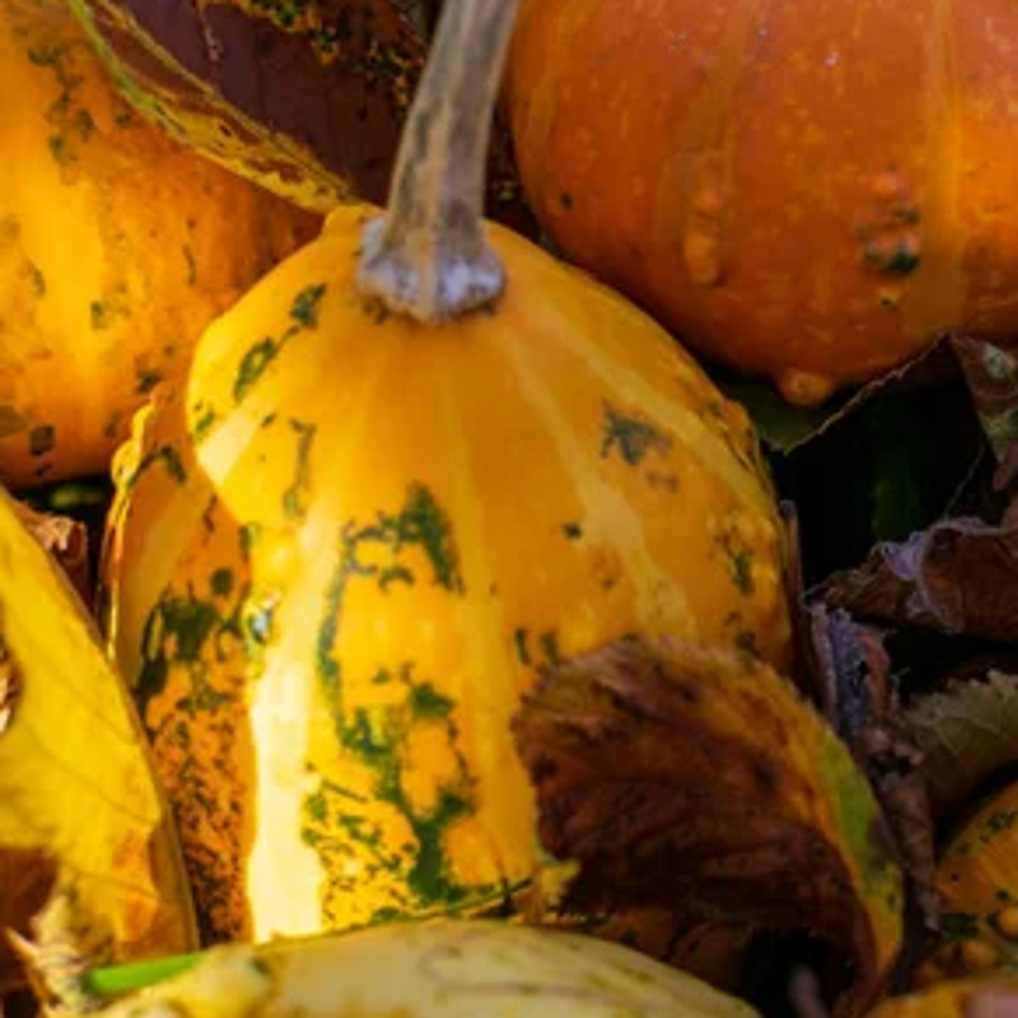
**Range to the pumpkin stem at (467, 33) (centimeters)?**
36.9 cm.

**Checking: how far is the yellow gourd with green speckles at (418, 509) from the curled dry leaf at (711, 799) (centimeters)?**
4.9 cm.

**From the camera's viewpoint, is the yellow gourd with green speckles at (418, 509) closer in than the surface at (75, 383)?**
Yes.

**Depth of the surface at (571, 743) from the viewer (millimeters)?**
396 mm.

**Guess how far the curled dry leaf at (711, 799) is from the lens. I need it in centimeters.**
40.8 cm.

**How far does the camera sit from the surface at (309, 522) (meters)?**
0.404 m.

